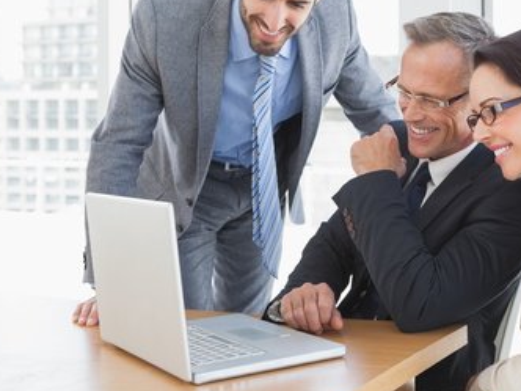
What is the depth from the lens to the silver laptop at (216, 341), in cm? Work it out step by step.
Edge pixels: (87, 193), (300, 365)
Physical span across the view ≈ 38.4 cm
Span in pixels = √((300 - 87)² + (365 - 193)²) = 274 px
Focal length ≈ 1040 px
Distance = focal length × physical span / span in pixels = 1040 × 38.4 / 274 = 145.8 cm
